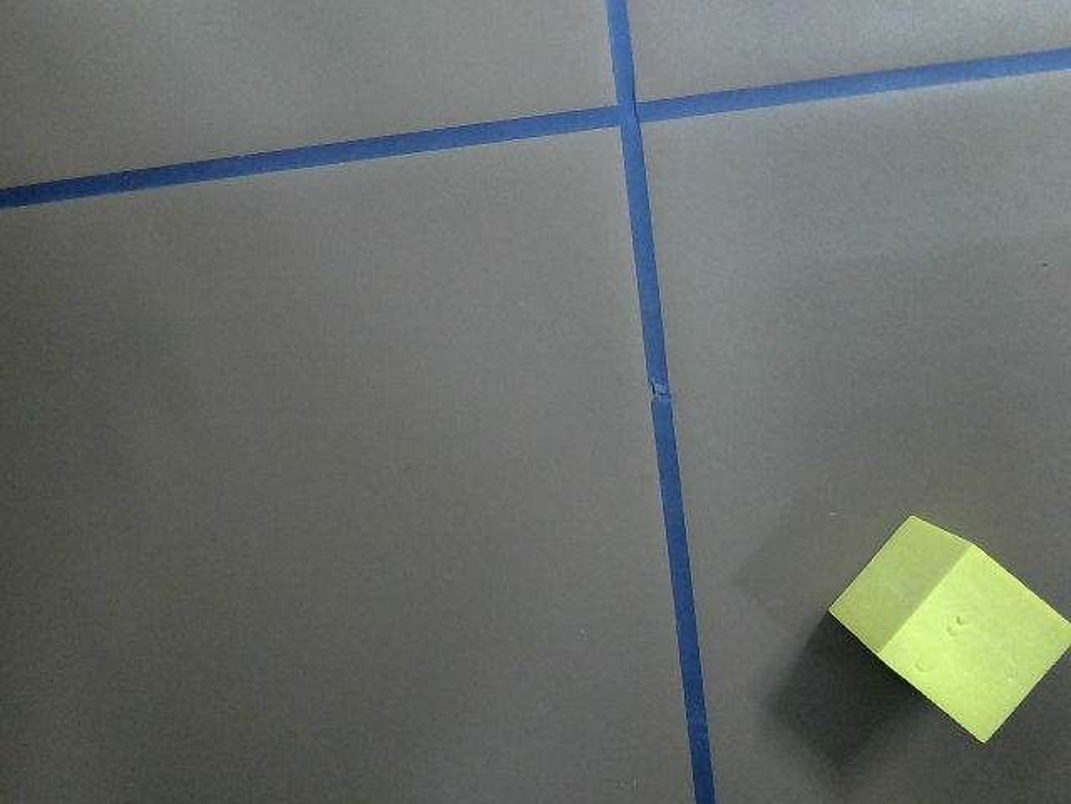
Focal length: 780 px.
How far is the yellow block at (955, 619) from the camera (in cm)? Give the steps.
True size: about 6.1 cm
Edge pixels: (907, 678), (999, 566)
Apparent size = sqrt((999 - 907)^2 + (678 - 566)^2) = 145 px
Distance from the camera = focal length * true size / apparent size = 780 * 6.1 / 145 = 32.8 cm
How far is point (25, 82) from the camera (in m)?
0.386
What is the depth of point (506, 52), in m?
0.378
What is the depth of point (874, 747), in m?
0.387
